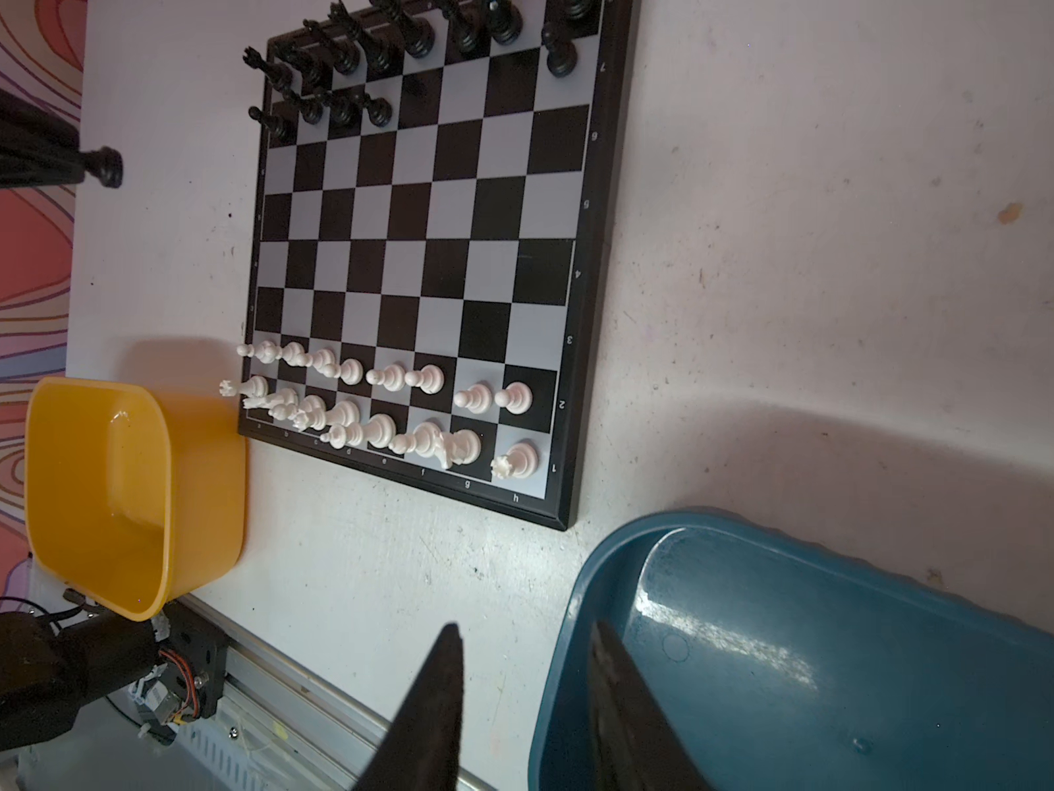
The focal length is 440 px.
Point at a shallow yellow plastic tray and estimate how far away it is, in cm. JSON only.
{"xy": [132, 454], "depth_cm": 45.2}
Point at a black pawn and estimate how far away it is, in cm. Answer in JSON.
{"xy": [343, 53], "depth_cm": 28.9}
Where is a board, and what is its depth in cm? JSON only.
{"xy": [431, 226], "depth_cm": 26.9}
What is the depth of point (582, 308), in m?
0.228
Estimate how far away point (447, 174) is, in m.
0.264
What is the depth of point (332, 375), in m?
0.278
